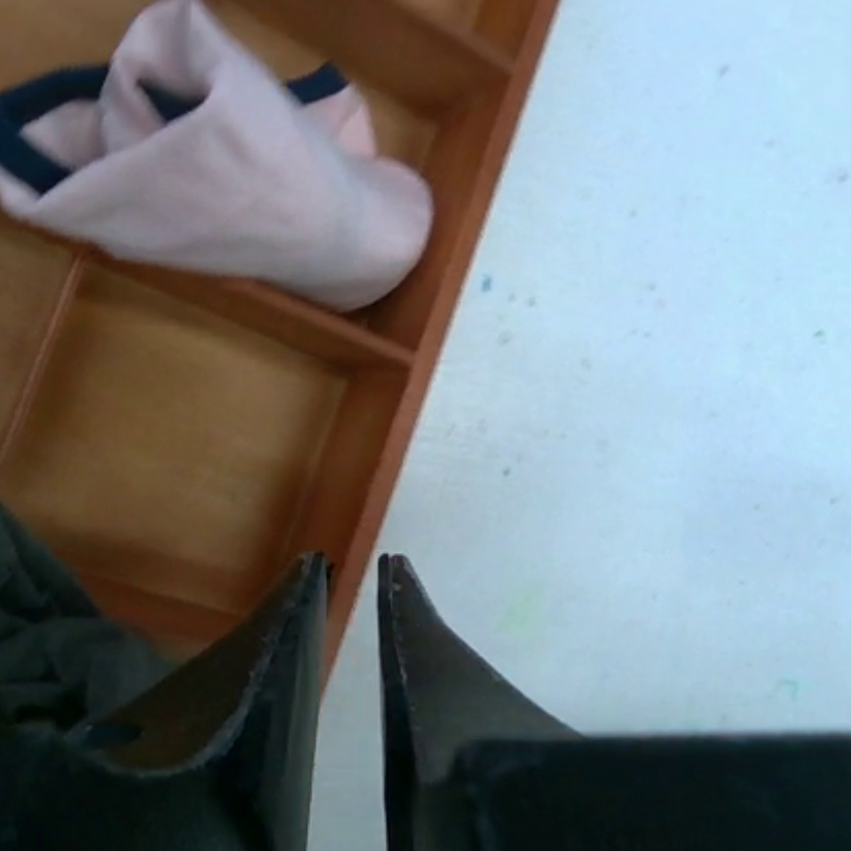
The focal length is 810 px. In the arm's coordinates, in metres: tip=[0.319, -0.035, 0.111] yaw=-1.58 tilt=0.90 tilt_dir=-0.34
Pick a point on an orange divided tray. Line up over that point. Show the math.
Orange divided tray: pixel (191, 430)
Where the gripper would land: (233, 506)
Error right in the image: about -0.013 m
Error up in the image: about 0.023 m
Image right, in the arm's axes = (cos(yaw), sin(yaw)) = (cos(-1.58), sin(-1.58)) = (-0.009, -1.000)
Image up, in the arm's axes = (-sin(yaw), cos(yaw)) = (1.000, -0.009)
Move = error right * image right + error up * image up = -0.013 * (-0.009, -1.000) + 0.023 * (1.000, -0.009) = (0.023, 0.013) m
Goal = tip + move = (0.319, -0.035) + (0.023, 0.013) = (0.342, -0.022) m
Distance to move = sqrt(0.023^2 + 0.013^2) = 0.026 m
Lined up before moving (within 0.02 m)? 0.026 >= 0.02, so no
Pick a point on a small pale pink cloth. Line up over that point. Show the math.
Small pale pink cloth: pixel (172, 155)
Where the gripper would land: (233, 506)
Error right in the image: about -0.032 m
Error up in the image: about 0.076 m
Image right, in the arm's axes = (cos(yaw), sin(yaw)) = (cos(-1.58), sin(-1.58)) = (-0.009, -1.000)
Image up, in the arm's axes = (-sin(yaw), cos(yaw)) = (1.000, -0.009)
Move = error right * image right + error up * image up = -0.032 * (-0.009, -1.000) + 0.076 * (1.000, -0.009) = (0.076, 0.031) m
Goal = tip + move = (0.319, -0.035) + (0.076, 0.031) = (0.395, -0.004) m
Distance to move = sqrt(0.076^2 + 0.031^2) = 0.082 m
Lined up before moving (within 0.02 m)? 0.082 >= 0.02, so no
